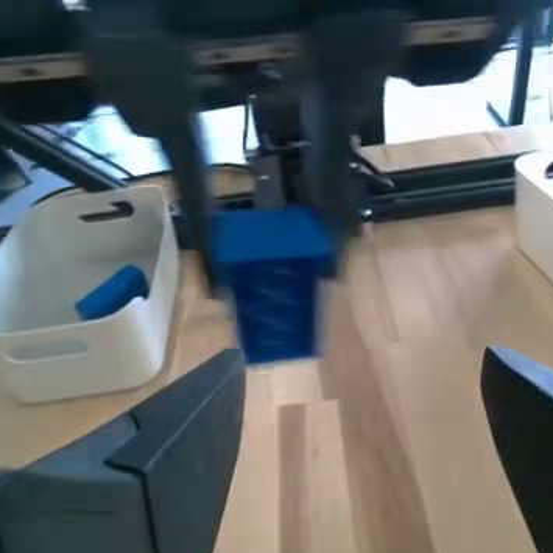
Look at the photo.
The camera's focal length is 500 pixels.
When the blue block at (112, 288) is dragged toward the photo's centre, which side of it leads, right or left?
right

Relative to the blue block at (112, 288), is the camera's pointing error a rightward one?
yes

